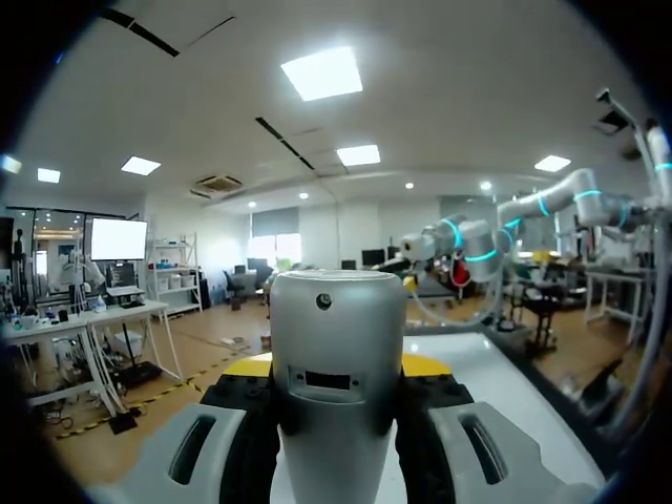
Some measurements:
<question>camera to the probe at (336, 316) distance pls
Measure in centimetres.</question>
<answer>6.8 cm.</answer>
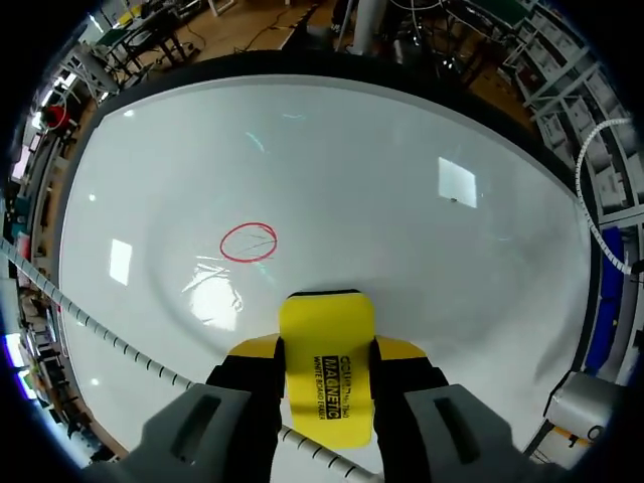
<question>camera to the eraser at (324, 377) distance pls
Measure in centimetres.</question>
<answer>9.1 cm.</answer>
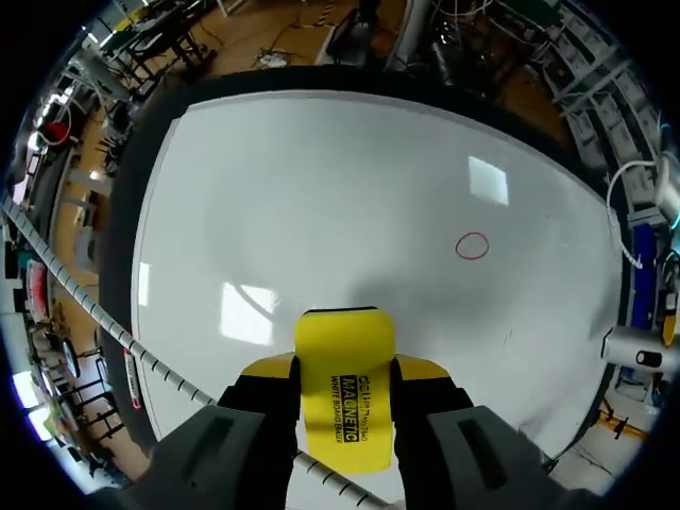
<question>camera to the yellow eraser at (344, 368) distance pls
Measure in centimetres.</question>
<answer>9.3 cm.</answer>
